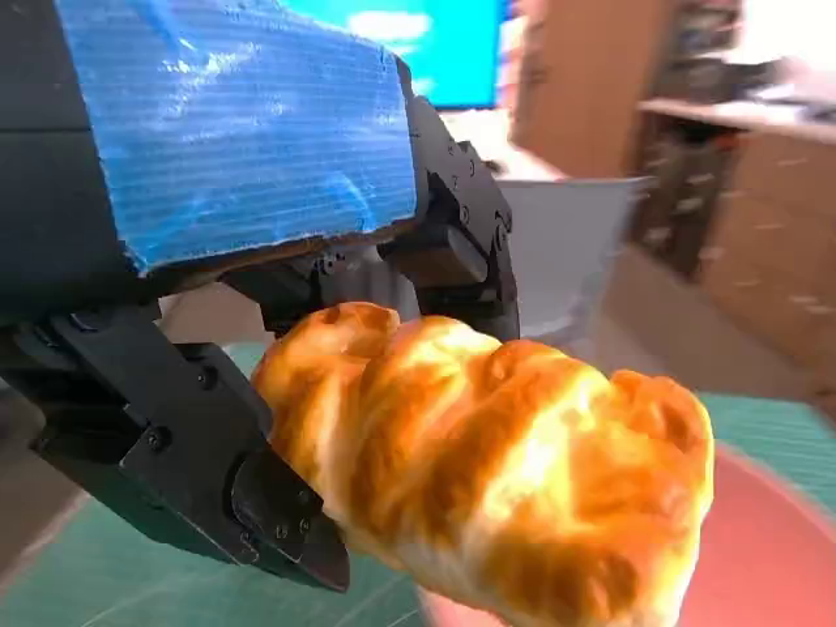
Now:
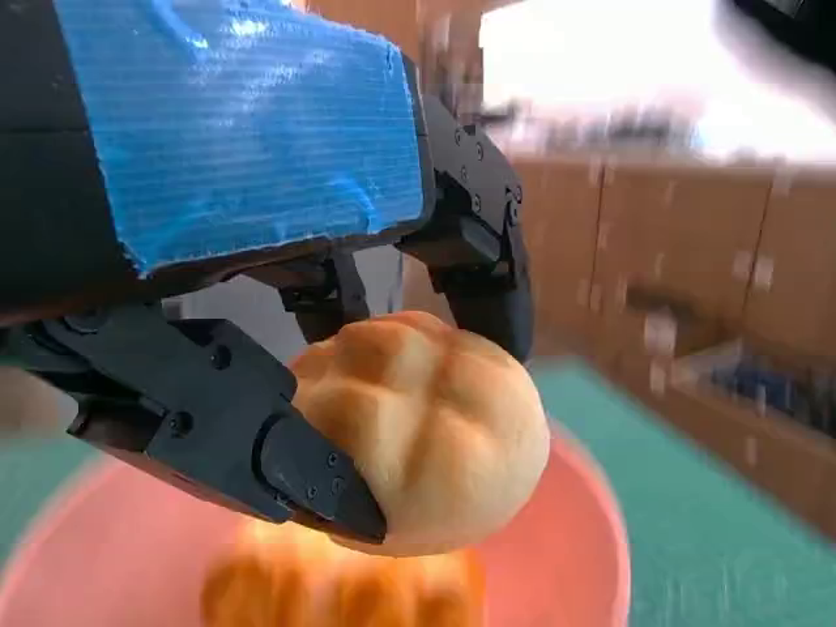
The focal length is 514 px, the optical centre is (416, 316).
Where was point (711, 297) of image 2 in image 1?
out of view
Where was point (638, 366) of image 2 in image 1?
out of view
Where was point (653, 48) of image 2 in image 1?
out of view
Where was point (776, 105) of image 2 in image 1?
out of view
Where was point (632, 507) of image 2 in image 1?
out of view
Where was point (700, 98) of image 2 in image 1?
out of view
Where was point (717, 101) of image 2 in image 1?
out of view
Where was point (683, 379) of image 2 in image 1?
out of view
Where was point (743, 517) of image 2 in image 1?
out of view
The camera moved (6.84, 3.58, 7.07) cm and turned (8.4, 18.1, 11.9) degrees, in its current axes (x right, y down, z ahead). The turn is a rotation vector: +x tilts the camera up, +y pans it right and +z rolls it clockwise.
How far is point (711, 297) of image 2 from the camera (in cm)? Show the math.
Match in image 1: out of view, so can't triangulate
Depth ≈ 148.2 cm
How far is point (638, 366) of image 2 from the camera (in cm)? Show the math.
Match in image 1: out of view, so can't triangulate
Depth ≈ 165.7 cm
